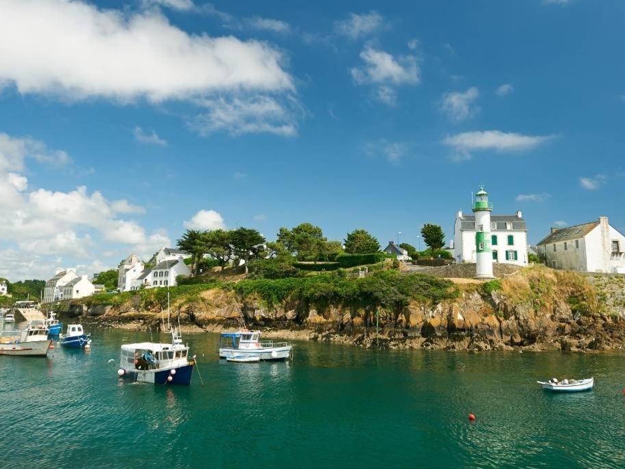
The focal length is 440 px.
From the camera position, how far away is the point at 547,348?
5311 cm

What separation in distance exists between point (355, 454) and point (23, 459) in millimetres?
17123

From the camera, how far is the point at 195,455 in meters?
23.0

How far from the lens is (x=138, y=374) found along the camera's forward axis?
127 feet

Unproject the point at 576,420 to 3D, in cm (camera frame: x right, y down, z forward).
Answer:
(1716, 1209, 2808)

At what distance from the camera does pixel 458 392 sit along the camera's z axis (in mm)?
33976

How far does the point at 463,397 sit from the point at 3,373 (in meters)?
42.5

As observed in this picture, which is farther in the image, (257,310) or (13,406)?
(257,310)

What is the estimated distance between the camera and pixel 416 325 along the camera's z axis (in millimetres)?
58416

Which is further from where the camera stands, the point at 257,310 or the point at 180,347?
the point at 257,310

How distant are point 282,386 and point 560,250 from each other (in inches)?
2431

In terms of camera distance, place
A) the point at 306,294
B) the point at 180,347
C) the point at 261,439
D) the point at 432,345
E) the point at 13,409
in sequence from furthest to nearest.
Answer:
the point at 306,294 > the point at 432,345 > the point at 180,347 > the point at 13,409 > the point at 261,439

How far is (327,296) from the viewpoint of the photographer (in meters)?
68.8

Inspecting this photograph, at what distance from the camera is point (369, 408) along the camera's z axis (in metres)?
30.5

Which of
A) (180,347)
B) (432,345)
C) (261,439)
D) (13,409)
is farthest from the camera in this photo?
(432,345)

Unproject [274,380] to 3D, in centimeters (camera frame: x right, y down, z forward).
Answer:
(-342, 1311, 3903)

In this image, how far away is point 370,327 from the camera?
205ft

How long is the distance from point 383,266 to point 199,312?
34.4 meters

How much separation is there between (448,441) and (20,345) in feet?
167

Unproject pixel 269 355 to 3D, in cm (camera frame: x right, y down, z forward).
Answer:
(-463, 1326, 4777)

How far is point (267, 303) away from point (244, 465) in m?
54.4

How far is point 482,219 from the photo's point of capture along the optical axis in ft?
212

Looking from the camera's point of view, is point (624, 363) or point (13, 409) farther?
point (624, 363)
